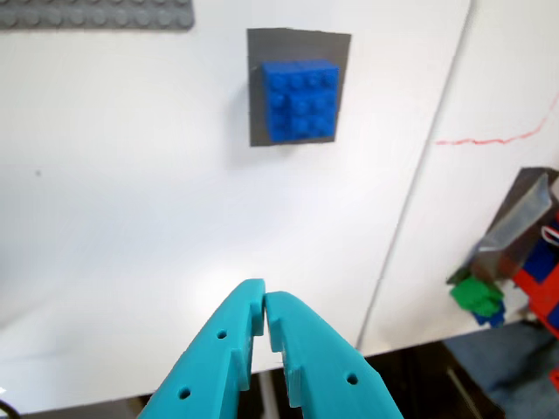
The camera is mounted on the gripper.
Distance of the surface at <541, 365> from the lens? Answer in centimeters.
About 38.5 cm from the camera.
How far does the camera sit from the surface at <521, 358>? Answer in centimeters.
The camera is 39.9 cm from the surface at <521, 358>.
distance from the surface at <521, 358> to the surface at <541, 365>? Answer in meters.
Somewhere around 0.022 m.
